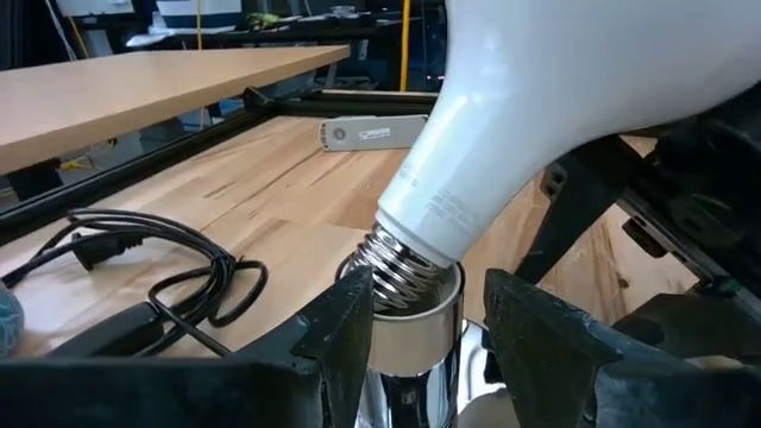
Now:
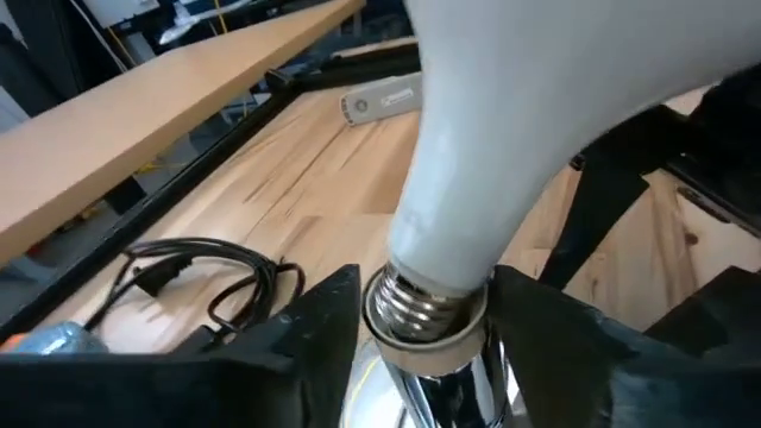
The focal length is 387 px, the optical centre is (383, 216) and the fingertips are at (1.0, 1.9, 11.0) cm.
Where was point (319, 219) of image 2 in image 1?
[286, 223]
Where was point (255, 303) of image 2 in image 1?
[205, 294]
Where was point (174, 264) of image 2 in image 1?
[120, 240]
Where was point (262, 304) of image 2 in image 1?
[213, 296]
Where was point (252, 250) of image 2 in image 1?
[212, 241]
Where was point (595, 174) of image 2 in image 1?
[577, 182]
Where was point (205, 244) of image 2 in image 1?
[162, 225]
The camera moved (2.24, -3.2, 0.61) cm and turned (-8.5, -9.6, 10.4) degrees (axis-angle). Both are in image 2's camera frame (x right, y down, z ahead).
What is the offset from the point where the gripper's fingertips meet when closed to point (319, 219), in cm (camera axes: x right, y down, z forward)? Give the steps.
Same point in image 1: (286, 223)
Lens distortion: small
Corrected for the turn = (286, 223) rotated by (8.5, 9.6, -10.4) degrees = (350, 177)
Parallax in y = 177 - 219 = -42 px
Pixels from centre = 177 - 216 = -39 px
Depth = (focal length * move down - pixels from centre * move ahead) / parallax = (387 * (-3.2) - (-39) * 0.61) / (-42) = (-1238.4 - (-23.79)) / (-42) = -1214.61 / (-42) = 28.9 cm
Right of the camera = (x - centre x) * depth / focal length = (319 - 383) * 28.9 / 387 = -4.8 cm
Down from the camera = (y - centre y) * depth / focal length = (219 - 216) * 28.9 / 387 = 0.2 cm
From the fingertips = (right, down, depth) - fingertips = (-4.8, 0.2, 28.9) - (1.0, 1.9, 11.0) = (-5.8, -1.7, 17.9) cm
Between the fingers? no
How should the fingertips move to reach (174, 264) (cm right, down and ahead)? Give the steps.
Same point in image 1: (120, 240)
Lens distortion: small
Corrected for the turn = (120, 240) rotated by (8.5, 9.6, -10.4) degrees = (209, 220)
Parallax in y = 220 - 264 = -44 px
Pixels from centre = 220 - 216 = 4 px
Depth = (focal length * move down - pixels from centre * move ahead) / parallax = (387 * (-3.2) - 4 * 0.61) / (-44) = (-1238.4 - 2.44) / (-44) = -1240.84 / (-44) = 28.2 cm
Right of the camera ~ -15.4 cm
Down from the camera ~ 3.5 cm
From the fingertips = (right, down, depth) - fingertips = (-15.4, 3.5, 28.2) - (1.0, 1.9, 11.0) = (-16.4, 1.6, 17.2) cm
Between the fingers? no
